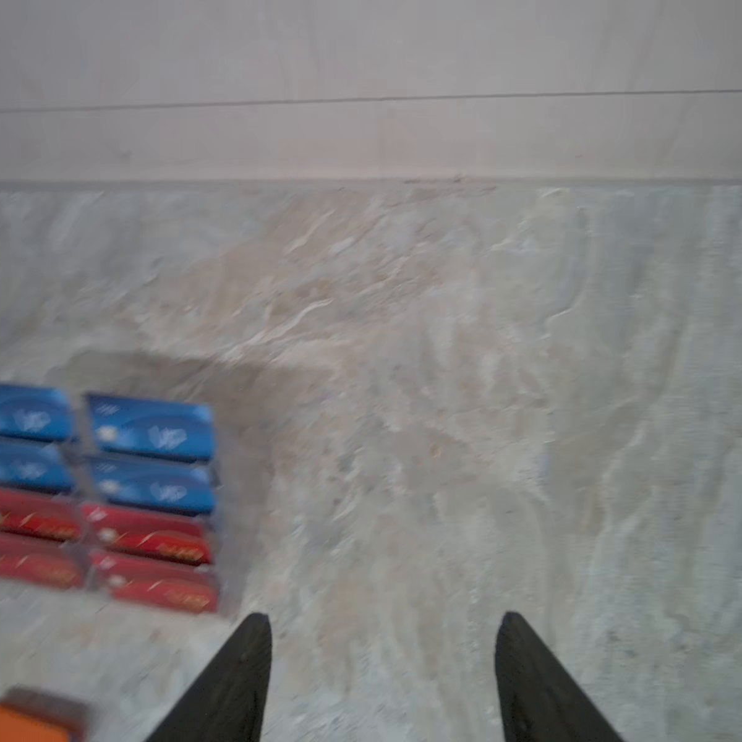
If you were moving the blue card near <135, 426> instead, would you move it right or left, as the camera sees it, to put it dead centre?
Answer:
right
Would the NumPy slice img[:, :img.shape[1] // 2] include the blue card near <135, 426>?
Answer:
yes
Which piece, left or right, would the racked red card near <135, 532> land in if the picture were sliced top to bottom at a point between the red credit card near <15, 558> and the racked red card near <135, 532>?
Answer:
right
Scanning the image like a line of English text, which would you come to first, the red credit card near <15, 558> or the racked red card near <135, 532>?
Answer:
the red credit card
